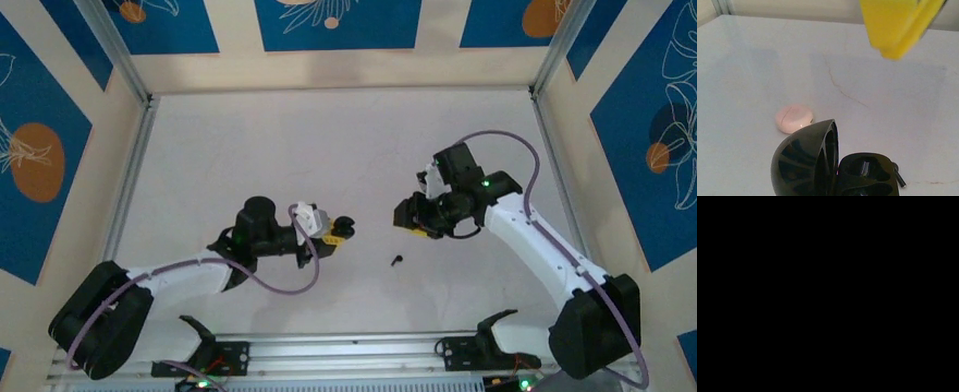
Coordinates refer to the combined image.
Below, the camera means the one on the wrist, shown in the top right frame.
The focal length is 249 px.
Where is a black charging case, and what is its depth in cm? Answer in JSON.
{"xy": [866, 195], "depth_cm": 7.9}
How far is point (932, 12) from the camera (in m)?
0.185
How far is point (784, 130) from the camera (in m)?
0.319
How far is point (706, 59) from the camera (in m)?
0.487
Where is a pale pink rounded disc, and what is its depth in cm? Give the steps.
Pixel: (793, 117)
Edges: (777, 126), (810, 109)
Apparent span = sqrt((810 - 777)^2 + (126 - 109)^2) = 37 px
True span: about 4.9 cm
Distance = focal length * true span / apparent span = 249 * 4.9 / 37 = 33.0 cm
